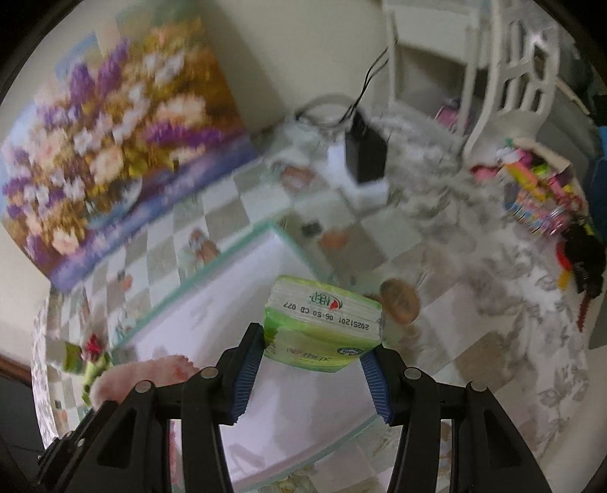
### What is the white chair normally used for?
Sitting on

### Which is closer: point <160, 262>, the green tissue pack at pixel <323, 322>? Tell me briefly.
The green tissue pack at pixel <323, 322> is nearer.

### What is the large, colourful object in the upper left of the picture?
A painting of flowers

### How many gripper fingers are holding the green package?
Two gripper fingers are holding the package.

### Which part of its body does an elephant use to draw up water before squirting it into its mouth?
An elephant uses its trunk to draw up water.

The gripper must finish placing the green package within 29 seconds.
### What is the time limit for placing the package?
The time limit is 29 seconds.

